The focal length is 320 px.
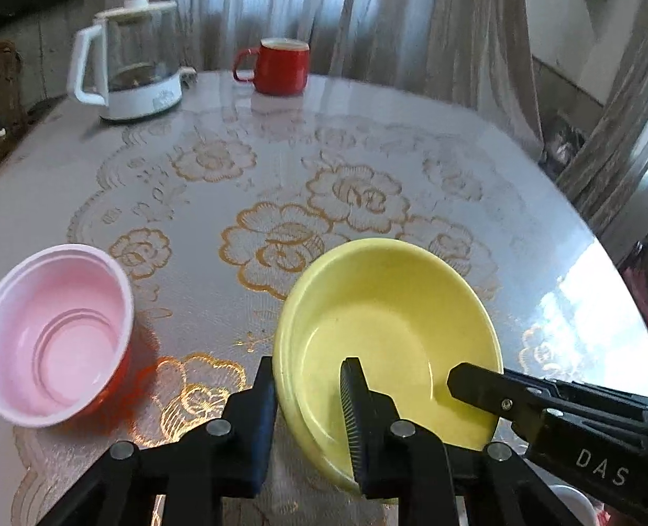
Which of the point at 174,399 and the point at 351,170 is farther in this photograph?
the point at 351,170

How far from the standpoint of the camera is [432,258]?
162 millimetres

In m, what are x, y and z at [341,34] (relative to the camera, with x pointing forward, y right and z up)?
(1.323, 0.104, 1.159)

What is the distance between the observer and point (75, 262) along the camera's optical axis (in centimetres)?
15.8

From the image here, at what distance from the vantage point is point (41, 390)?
0.439ft

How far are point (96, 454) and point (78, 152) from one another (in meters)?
0.359

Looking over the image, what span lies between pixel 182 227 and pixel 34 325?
148 mm

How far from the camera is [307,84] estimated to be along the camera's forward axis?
532 mm

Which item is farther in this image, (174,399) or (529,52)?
(529,52)

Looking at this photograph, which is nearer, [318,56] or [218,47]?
[218,47]

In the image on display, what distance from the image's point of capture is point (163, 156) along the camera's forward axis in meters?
0.317

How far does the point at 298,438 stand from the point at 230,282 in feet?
0.498

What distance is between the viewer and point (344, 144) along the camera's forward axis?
0.396m

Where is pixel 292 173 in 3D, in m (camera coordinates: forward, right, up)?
(0.332, -0.033, 0.095)

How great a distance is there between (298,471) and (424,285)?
0.414 ft

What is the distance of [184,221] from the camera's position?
0.260m

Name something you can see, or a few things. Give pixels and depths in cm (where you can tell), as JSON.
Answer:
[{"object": "red mug", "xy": [280, 65], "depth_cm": 43.0}, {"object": "yellow bowl", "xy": [390, 313], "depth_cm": 17.5}, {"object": "glass kettle", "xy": [128, 67]}, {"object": "round table", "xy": [416, 167], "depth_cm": 39.8}]

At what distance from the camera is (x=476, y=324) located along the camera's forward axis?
6.14 inches
